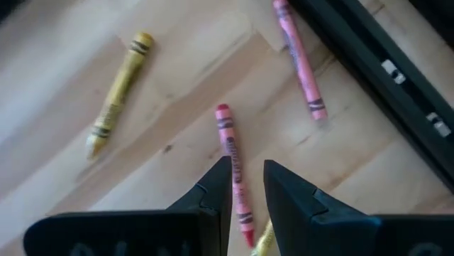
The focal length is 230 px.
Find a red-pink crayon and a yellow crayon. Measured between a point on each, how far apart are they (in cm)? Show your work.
Red-pink crayon: pixel (224, 118), depth ≈ 14.7 cm
Yellow crayon: pixel (142, 42), depth ≈ 15.1 cm
Offset in the image plane ≈ 7.4 cm
Depth offset = 15.1 − 14.7 = 0.4 cm
Total distance = √(offset in the image plane² + depth offset²) = √(7.4² + 0.4²) = 7.4 cm
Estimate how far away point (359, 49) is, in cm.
12.7
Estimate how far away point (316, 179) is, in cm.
14.5
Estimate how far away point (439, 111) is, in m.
0.122
